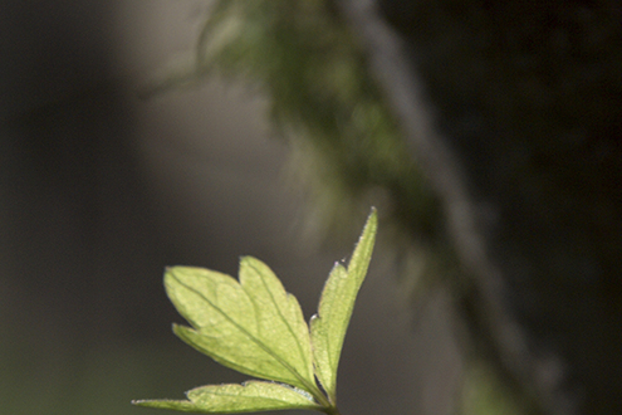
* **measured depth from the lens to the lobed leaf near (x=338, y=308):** 13.6 centimeters.
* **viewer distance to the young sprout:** 13.8 centimeters.
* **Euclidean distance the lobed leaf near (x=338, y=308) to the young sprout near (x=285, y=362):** 0.8 centimeters.
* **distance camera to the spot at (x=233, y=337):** 13.8 centimeters.
